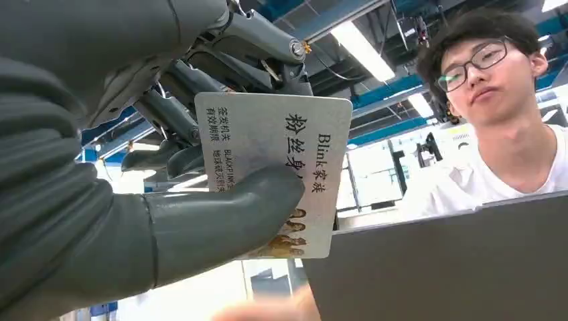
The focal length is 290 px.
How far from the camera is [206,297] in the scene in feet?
1.643

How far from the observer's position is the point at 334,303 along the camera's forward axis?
0.736ft
